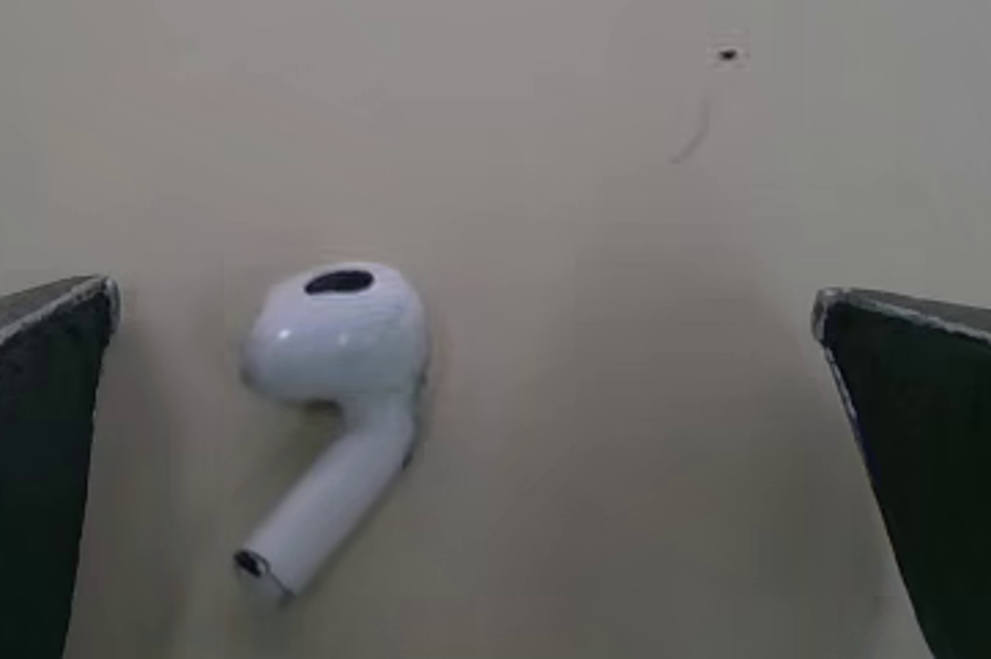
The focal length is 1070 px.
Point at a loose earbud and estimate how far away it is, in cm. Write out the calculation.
Pixel: (329, 365)
Edge pixels: (329, 563), (338, 262)
Span in the image = sqrt((338 - 329)^2 + (563 - 262)^2) = 301 px
Physical span ≈ 2.7 cm
Depth = focal length * physical span / span in the image = 1070 * 2.7 / 301 = 9.6 cm
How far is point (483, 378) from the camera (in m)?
0.104
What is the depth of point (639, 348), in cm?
10.7
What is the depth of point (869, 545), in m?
0.099
